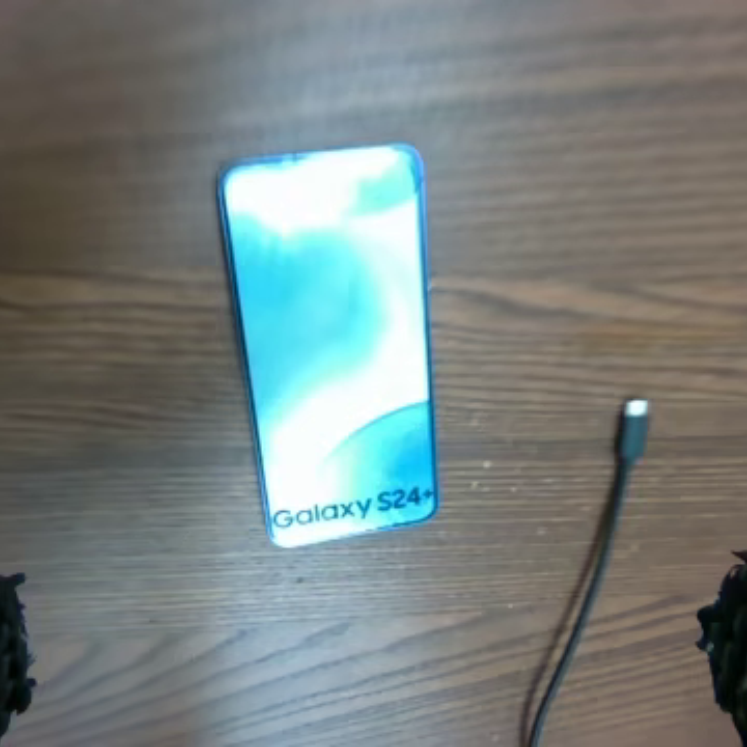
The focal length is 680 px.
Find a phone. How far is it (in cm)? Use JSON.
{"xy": [322, 210], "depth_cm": 25.4}
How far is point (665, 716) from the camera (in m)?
0.384
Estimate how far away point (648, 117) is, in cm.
27.9
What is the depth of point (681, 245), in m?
0.299
